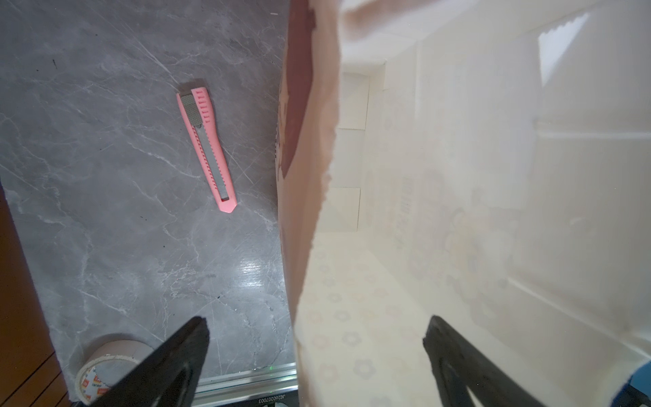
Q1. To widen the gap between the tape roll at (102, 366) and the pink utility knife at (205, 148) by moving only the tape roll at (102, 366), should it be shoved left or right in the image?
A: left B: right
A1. A

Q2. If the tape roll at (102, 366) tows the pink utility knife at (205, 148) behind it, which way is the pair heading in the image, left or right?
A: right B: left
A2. B

